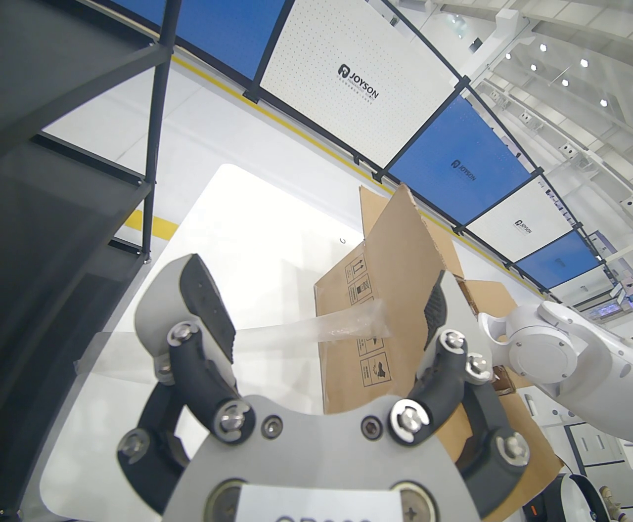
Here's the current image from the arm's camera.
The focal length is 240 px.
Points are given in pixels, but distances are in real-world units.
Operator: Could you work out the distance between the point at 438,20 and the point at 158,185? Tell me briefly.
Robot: Roughly 11.9 feet.
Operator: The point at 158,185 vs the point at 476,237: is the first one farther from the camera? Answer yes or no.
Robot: no
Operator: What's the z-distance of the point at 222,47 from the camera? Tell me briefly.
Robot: 5.8 feet or so.
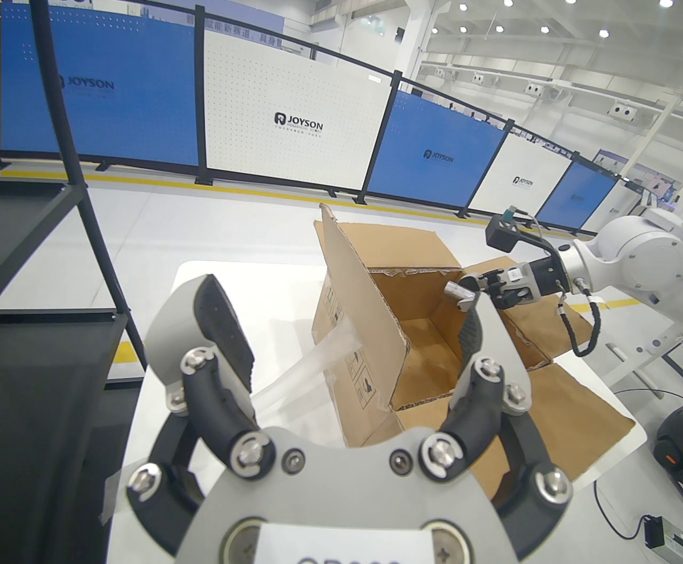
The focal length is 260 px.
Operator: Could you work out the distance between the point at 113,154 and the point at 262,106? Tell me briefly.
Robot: Roughly 3.9 feet.
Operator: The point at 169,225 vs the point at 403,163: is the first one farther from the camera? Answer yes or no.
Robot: no
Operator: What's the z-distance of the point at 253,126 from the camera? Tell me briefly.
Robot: 6.5 feet or so.
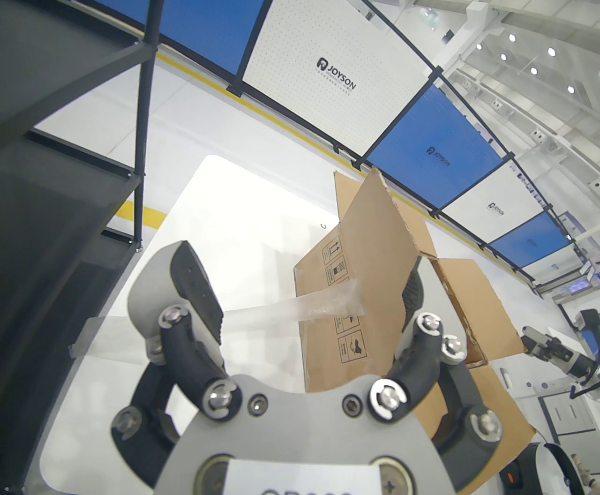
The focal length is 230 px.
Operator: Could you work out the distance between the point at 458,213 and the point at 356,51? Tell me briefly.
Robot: Roughly 8.1 feet.
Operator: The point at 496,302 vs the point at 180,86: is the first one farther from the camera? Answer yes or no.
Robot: no
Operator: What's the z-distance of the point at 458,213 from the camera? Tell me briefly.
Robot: 10.2 feet or so.
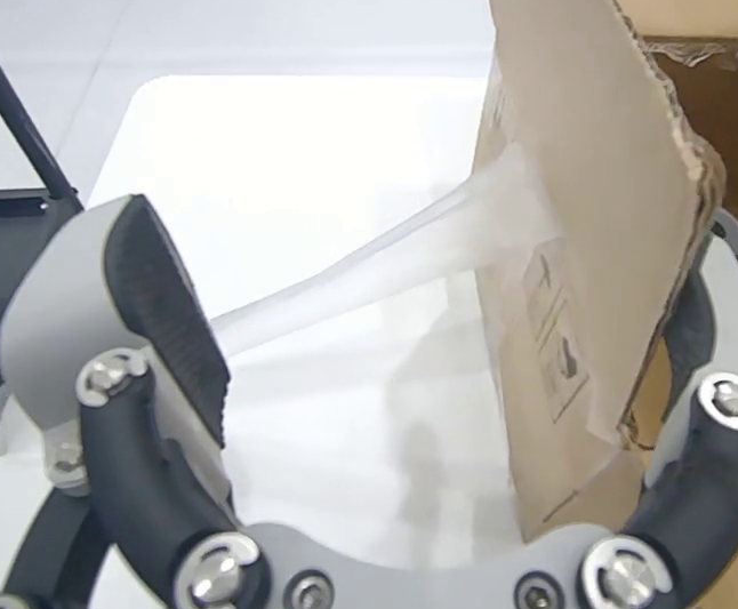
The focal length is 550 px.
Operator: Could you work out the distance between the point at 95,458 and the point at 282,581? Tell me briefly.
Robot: Roughly 0.1 feet.
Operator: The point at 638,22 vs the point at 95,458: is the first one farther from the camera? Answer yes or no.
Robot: yes
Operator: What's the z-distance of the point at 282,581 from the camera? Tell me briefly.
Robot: 0.2 feet or so.
